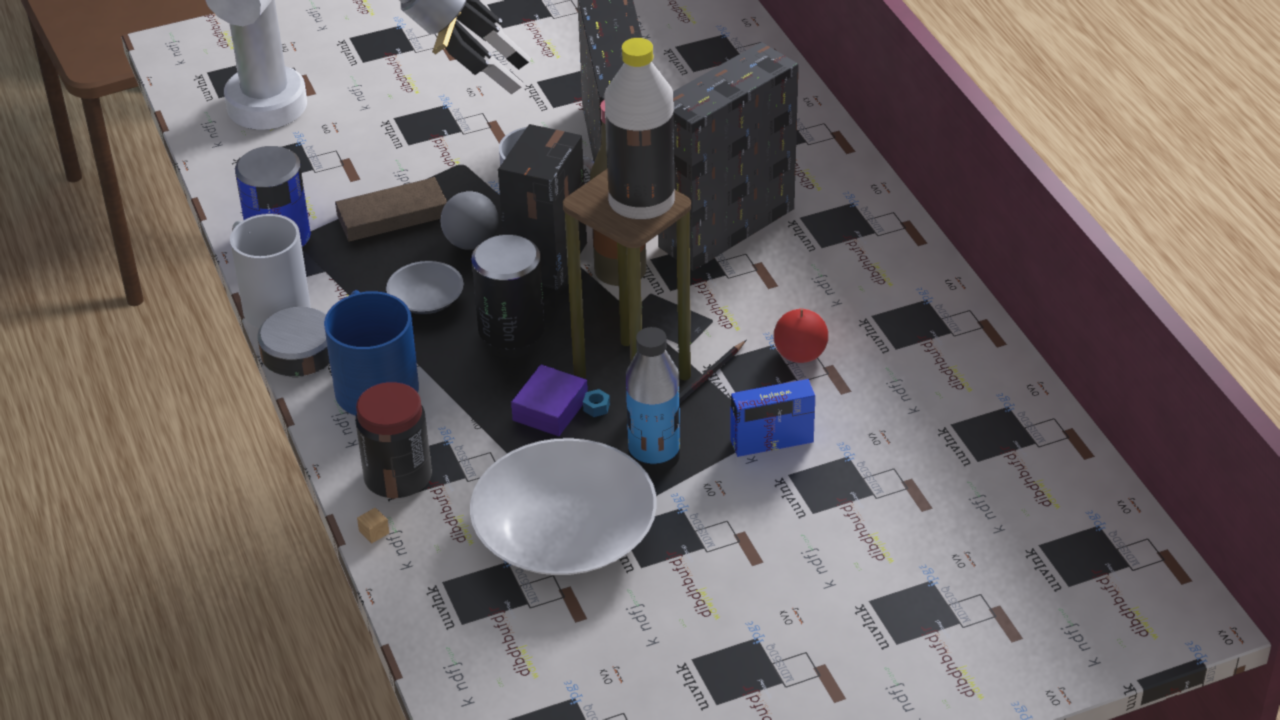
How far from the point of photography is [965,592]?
2.293 metres

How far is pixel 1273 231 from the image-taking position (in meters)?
4.026

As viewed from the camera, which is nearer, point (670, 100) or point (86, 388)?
point (670, 100)

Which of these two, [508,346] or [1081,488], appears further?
[508,346]

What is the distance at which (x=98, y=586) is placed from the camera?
11.413 feet

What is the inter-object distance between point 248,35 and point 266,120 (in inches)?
4.50

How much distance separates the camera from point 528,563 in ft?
7.601

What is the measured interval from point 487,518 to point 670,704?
29.1cm

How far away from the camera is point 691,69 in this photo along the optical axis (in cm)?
295.0

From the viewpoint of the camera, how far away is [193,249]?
13.300 feet

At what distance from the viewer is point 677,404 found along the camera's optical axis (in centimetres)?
238.0

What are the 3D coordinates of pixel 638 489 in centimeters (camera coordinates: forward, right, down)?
(237.2, -0.2, 13.2)

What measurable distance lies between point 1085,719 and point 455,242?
920mm

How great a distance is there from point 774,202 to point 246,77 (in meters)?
0.672

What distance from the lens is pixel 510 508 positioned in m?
2.379

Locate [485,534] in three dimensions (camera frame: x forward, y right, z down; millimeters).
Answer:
(2328, -154, 174)

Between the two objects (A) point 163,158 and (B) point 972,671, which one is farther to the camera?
(A) point 163,158
